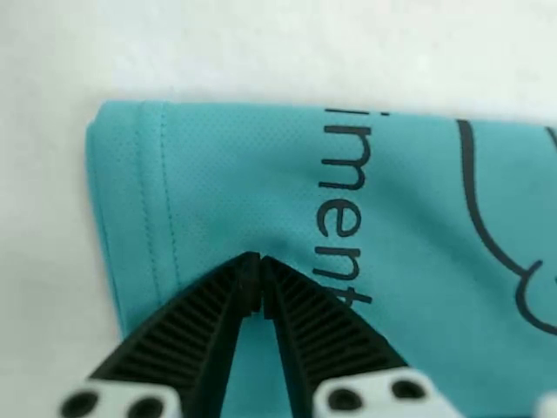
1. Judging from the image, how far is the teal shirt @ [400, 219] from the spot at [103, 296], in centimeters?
Roughly 10 centimeters.
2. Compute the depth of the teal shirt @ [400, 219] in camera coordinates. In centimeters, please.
I'd estimate 12 centimeters.
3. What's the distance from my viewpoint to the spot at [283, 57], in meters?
0.12 meters, roughly.
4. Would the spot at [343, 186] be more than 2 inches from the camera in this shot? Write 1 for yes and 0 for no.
1
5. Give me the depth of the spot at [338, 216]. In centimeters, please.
About 12 centimeters from the camera.
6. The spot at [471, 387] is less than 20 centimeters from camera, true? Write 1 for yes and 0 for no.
1
